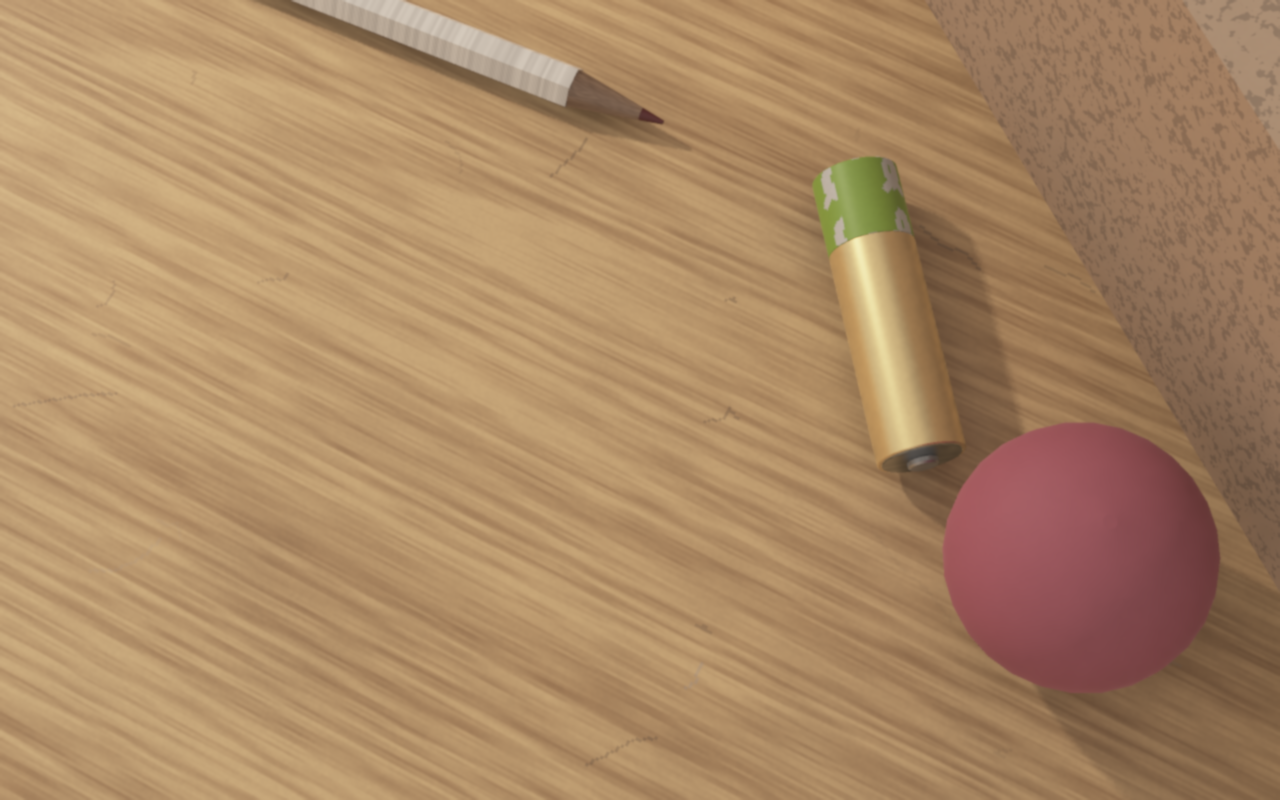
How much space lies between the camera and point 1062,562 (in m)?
0.263

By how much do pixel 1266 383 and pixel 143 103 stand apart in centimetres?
19.0

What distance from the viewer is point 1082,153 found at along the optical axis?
0.300m

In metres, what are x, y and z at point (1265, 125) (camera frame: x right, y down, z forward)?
(0.080, -0.035, 0.243)

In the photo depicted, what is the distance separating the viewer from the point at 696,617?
0.982 feet

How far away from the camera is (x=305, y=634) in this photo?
299 mm

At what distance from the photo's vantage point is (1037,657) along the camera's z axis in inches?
10.62

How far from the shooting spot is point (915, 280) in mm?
304

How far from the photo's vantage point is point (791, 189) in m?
0.323

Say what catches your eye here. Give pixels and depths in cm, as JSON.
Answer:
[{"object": "battery", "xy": [888, 316], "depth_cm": 30.0}]

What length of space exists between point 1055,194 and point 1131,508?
72 millimetres

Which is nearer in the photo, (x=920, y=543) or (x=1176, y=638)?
(x=1176, y=638)

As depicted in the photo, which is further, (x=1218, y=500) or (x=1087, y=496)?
(x=1218, y=500)

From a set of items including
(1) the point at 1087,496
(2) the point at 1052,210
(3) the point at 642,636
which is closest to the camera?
(1) the point at 1087,496

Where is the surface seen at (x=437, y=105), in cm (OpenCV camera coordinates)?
(-3.5, -5.1, 32.9)

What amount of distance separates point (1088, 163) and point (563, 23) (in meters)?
0.095

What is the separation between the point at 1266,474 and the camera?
0.287 m

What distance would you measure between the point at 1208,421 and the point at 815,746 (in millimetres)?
80
